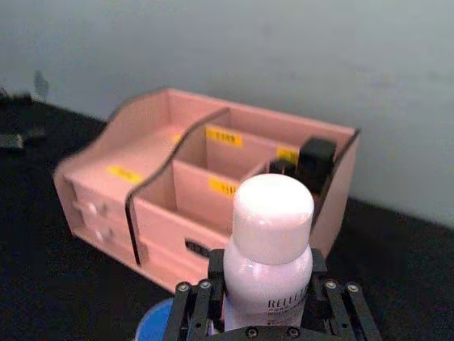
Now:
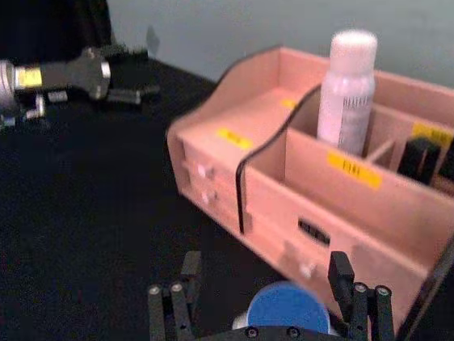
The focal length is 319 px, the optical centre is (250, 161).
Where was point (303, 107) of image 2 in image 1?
[186, 141]
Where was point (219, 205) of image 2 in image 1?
[114, 241]
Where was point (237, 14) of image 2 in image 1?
[129, 59]
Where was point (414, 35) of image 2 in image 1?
[279, 77]
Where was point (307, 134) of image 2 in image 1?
[191, 164]
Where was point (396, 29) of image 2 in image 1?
[265, 72]
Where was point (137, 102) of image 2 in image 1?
[20, 146]
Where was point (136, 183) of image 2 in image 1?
[22, 232]
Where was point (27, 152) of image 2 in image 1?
out of view
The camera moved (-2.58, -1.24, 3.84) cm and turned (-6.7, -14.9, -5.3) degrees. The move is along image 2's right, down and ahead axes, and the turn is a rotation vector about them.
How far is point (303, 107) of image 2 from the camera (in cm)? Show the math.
Match in image 1: (186, 141)
Lens distortion: small
Corrected for the turn = (186, 141) rotated by (6.7, 14.9, 5.3) degrees = (273, 102)
Shift in x = 273 - 303 = -30 px
Pixels from centre = 273 - 250 = 23 px
Depth = (focal length * move right - pixels from centre * move ahead) / shift = (319 * (-2.58) - 23 * 3.84) / (-30) = (-823.02 - 88.32) / (-30) = -911.34 / (-30) = 30.4 cm
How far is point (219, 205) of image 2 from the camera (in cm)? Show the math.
Match in image 1: (114, 241)
Lens distortion: small
Corrected for the turn = (114, 241) rotated by (6.7, 14.9, 5.3) degrees = (201, 190)
Shift in x = 201 - 219 = -18 px
Pixels from centre = 201 - 250 = -49 px
Depth = (focal length * move right - pixels from centre * move ahead) / shift = (319 * (-2.58) - (-49) * 3.84) / (-18) = (-823.02 - (-188.16)) / (-18) = -634.86 / (-18) = 35.3 cm
